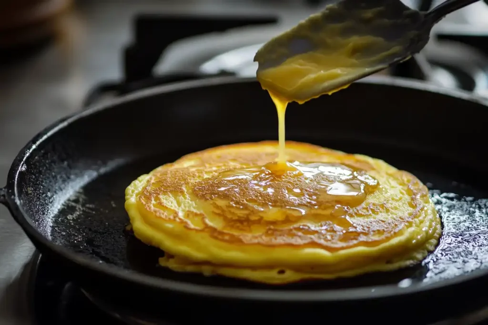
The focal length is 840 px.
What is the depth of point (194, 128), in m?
0.491
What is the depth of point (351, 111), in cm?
49.7
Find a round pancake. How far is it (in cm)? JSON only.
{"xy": [279, 217], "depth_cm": 36.9}
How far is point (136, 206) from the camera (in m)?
0.388
